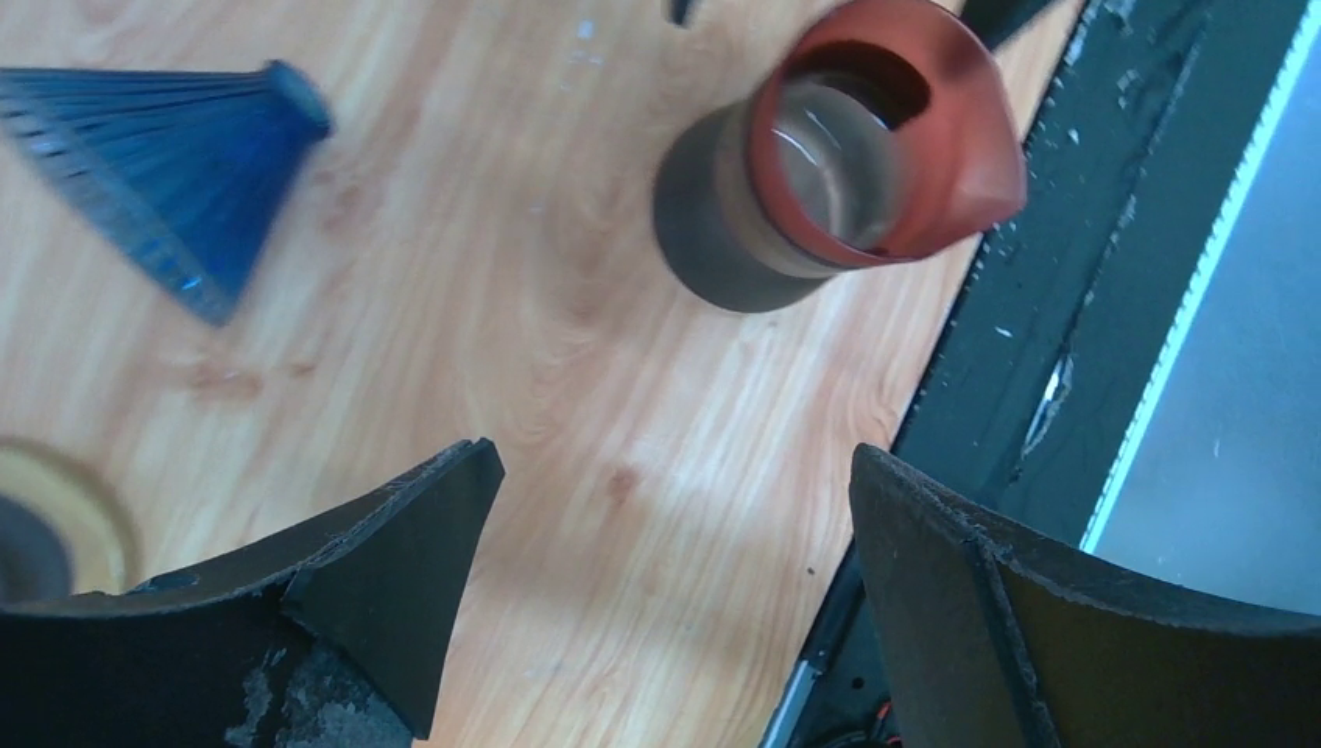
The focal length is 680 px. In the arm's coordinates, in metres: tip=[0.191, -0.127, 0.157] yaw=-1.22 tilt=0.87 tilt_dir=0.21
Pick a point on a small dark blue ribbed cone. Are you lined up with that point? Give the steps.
Small dark blue ribbed cone: at (167, 151)
Spot straight below the gripper: (609, 407)
Gap right in the image ≈ -0.141 m
Gap up in the image ≈ 0.083 m
Image right, in the arm's axes = (cos(yaw), sin(yaw)) = (cos(-1.22), sin(-1.22)) = (0.344, -0.939)
Image up, in the arm's axes = (-sin(yaw), cos(yaw)) = (0.939, 0.344)
Move = gap right * image right + gap up * image up = -0.141 * (0.344, -0.939) + 0.083 * (0.939, 0.344) = (0.029, 0.161) m
New position = tip + move = (0.191, -0.127) + (0.029, 0.161) = (0.220, 0.034) m
Length of the move = sqrt(0.029^2 + 0.161^2) = 0.164 m
Lined up (within 0.02 m)? 0.164 >= 0.02, so no
